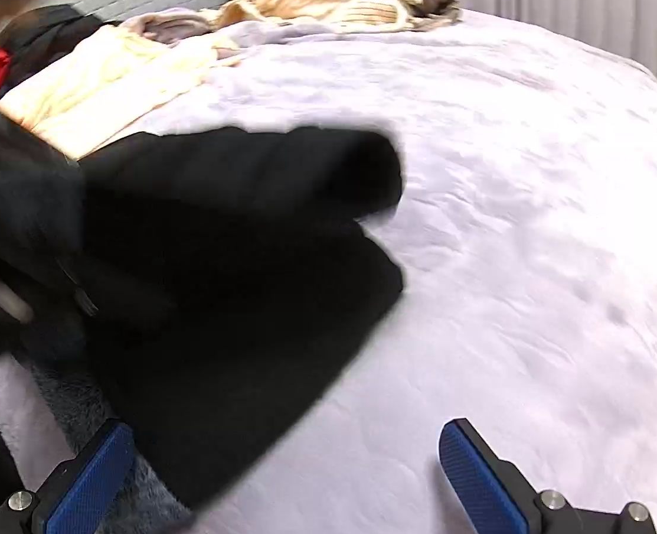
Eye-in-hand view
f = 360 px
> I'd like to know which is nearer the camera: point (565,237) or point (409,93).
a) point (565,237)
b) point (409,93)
a) point (565,237)
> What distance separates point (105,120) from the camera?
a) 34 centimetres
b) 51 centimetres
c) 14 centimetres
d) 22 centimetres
b) 51 centimetres
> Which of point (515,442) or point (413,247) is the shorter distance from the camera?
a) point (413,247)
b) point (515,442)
b) point (515,442)
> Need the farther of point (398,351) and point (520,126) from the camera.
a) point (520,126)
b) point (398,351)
a) point (520,126)
